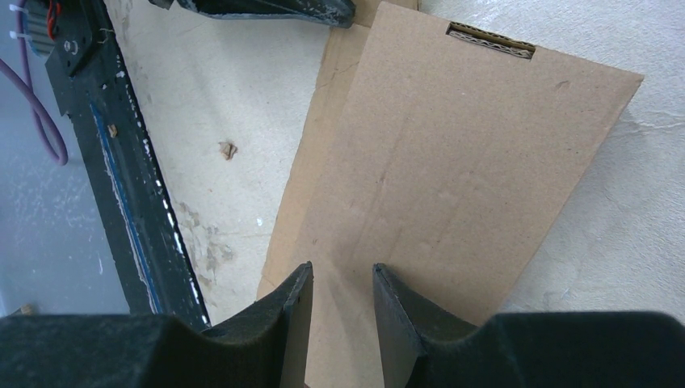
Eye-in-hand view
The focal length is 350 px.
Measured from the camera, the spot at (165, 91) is 29.4 cm away.
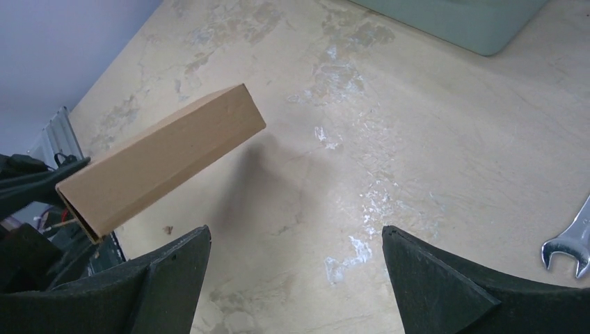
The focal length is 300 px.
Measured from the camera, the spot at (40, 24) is 64.4 cm away.
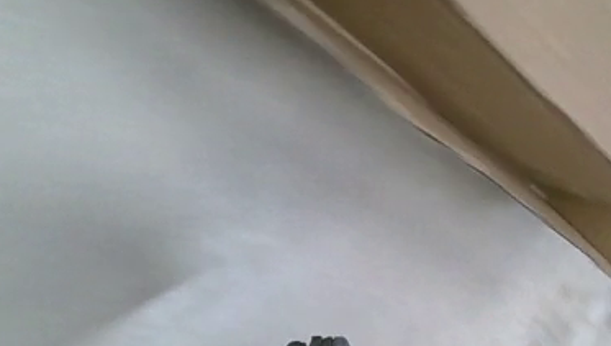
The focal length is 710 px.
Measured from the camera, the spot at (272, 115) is 18.3 cm away.
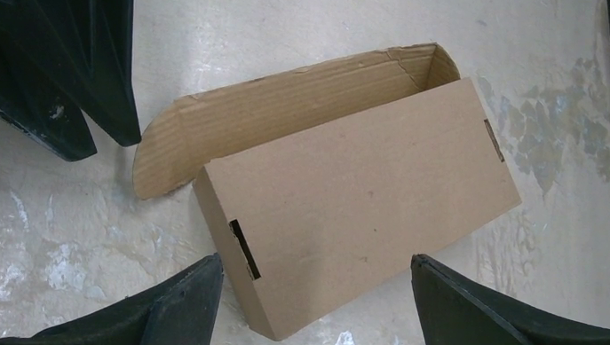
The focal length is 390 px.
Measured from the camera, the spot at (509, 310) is 8.2 cm away.
